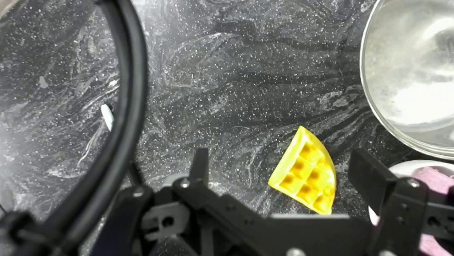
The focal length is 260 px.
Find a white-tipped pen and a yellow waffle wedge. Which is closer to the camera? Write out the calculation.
White-tipped pen: at (107, 116), depth: about 34.6 cm
Yellow waffle wedge: at (310, 174), depth: about 30.4 cm
Comparison: 30.4 < 34.6
Answer: yellow waffle wedge
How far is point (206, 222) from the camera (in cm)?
9.3
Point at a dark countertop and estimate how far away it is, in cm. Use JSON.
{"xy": [230, 96], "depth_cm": 33.4}
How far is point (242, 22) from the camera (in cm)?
31.9
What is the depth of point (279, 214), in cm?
35.3
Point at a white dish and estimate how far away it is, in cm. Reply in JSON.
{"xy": [404, 168], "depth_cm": 30.1}
